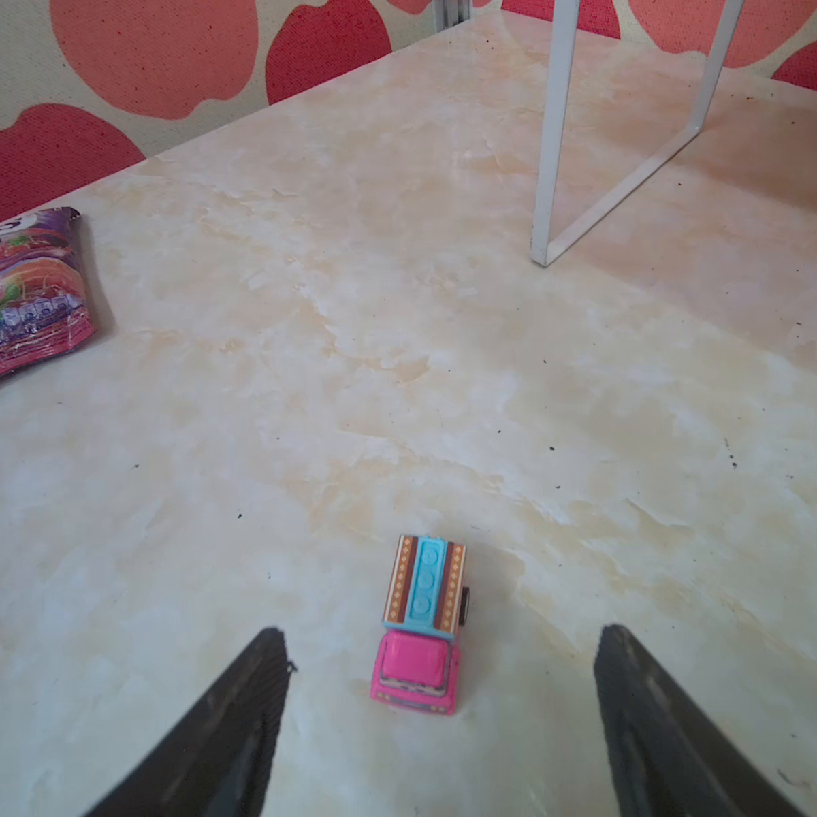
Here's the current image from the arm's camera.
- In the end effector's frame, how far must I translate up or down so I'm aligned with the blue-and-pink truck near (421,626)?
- down 44 millimetres
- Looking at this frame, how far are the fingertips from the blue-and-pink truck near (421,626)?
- 61 millimetres
